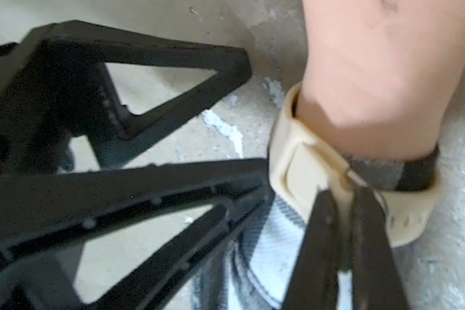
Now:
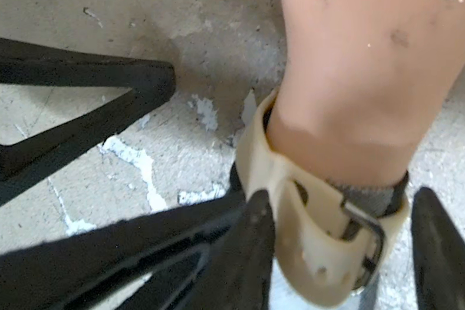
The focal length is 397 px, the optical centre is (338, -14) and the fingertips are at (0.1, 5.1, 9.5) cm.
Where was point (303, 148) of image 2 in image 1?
[317, 116]
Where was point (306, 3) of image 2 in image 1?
out of view
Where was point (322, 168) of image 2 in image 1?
[331, 136]
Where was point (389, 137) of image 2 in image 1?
[392, 106]
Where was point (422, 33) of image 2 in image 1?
out of view
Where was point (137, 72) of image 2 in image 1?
[216, 55]
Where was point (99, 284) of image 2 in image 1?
[124, 209]
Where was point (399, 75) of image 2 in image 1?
[392, 41]
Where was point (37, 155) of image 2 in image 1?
[152, 122]
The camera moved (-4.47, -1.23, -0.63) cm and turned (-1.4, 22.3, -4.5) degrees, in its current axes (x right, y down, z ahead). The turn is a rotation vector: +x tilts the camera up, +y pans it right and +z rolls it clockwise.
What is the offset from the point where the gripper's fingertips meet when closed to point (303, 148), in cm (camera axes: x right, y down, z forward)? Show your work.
In image 1: (317, 116)
Lens distortion: small
Without the rotation = (317, 116) rotated by (1.4, -22.3, 4.5) degrees = (140, 110)
Shift in x = 140 - 303 = -163 px
Pixels from centre = 140 - 338 = -198 px
Depth = (focal length * move right - pixels from centre * move ahead) / shift = (397 * (-4.47) - (-198) * (-0.63)) / (-163) = (-1774.59 - 124.74) / (-163) = -1899.33 / (-163) = 11.7 cm
Right of the camera ≈ -1.0 cm
Down from the camera ≈ 4.5 cm
Offset = (right, down, depth) - fingertips = (-1.0, 4.5, 11.7) - (0.1, 5.1, 9.5) = (-1.1, -0.6, 2.2) cm
Between the fingers? no
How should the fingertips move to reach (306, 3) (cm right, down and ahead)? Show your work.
In image 1: out of view, so can't triangulate
Depth by eye ≈ 11.3 cm
Right of the camera = (x - centre x) * depth / focal length = (306 - 338) * 11.3 / 397 = -0.9 cm
Down from the camera = (y - centre y) * depth / focal length = (3 - (-14)) * 11.3 / 397 = 0.5 cm
Offset = (right, down, depth) - fingertips = (-0.9, 0.5, 11.3) - (0.1, 5.1, 9.5) = (-1.0, -4.6, 1.8) cm
Between the fingers? no
